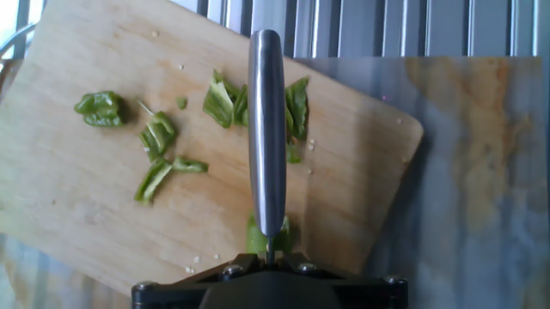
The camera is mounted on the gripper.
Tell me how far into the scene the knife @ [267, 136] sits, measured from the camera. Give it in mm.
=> 152 mm
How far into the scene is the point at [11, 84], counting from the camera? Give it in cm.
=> 34.3 cm
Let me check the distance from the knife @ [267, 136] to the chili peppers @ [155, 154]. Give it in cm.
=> 19.4 cm
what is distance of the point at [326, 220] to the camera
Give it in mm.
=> 323 mm
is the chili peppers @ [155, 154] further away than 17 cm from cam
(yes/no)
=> yes
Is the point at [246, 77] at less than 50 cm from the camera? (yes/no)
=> yes
